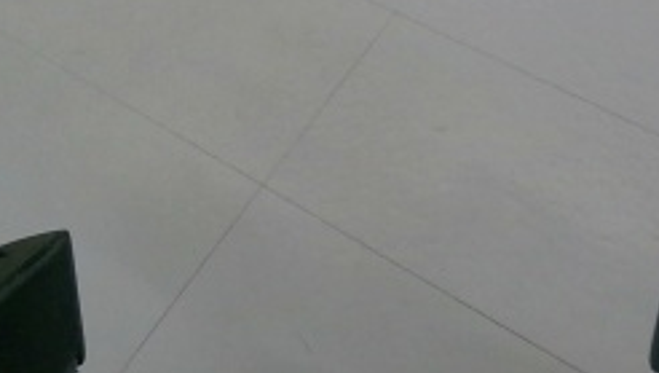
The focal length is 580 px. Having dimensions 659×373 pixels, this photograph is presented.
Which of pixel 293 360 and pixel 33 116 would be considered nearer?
pixel 293 360

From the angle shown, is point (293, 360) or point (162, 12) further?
point (162, 12)

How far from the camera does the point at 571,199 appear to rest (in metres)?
0.203

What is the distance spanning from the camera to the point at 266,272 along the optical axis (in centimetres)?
19.2

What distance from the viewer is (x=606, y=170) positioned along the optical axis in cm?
20.8

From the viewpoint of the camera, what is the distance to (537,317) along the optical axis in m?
0.185

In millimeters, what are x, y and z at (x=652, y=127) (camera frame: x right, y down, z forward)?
(117, -21, 216)

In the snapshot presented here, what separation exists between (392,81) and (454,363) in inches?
4.19

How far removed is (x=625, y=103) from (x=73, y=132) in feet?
0.674

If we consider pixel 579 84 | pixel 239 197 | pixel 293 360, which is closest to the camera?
pixel 293 360

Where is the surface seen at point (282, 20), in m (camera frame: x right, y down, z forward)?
(-0.019, -0.067, 0.240)

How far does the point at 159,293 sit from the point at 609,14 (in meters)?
0.204

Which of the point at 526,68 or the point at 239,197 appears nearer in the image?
the point at 239,197

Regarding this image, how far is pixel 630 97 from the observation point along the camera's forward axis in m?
0.222

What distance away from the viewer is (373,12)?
0.241 metres

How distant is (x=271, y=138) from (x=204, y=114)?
0.091ft

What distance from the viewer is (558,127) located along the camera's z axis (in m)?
0.216

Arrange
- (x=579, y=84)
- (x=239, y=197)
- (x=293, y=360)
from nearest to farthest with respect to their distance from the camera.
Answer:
(x=293, y=360), (x=239, y=197), (x=579, y=84)

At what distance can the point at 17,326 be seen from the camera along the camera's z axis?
7.3 cm

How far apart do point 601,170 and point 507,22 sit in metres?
0.071

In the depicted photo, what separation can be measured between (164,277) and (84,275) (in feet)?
0.090

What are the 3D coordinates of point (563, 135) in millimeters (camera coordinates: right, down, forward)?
(85, -18, 215)

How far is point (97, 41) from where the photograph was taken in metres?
0.235
